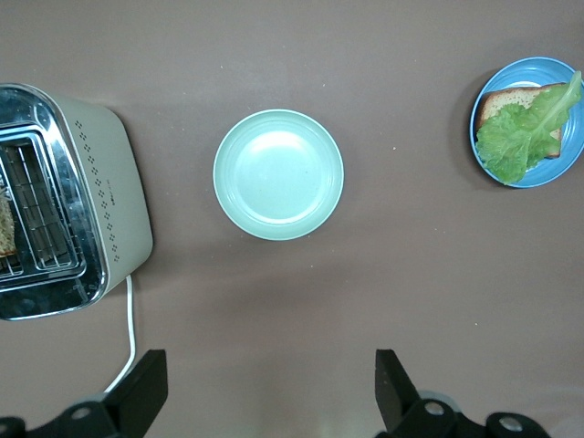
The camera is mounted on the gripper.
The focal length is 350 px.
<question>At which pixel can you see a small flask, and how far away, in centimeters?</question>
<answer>No small flask in this image.</answer>
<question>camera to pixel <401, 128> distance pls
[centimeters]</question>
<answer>55.8</answer>
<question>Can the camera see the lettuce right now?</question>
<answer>Yes.</answer>
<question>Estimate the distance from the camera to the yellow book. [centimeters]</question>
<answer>Yellow book not found.</answer>
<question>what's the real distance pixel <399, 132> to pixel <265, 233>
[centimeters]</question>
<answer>26.5</answer>
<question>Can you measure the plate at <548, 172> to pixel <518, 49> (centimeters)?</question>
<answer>19.9</answer>
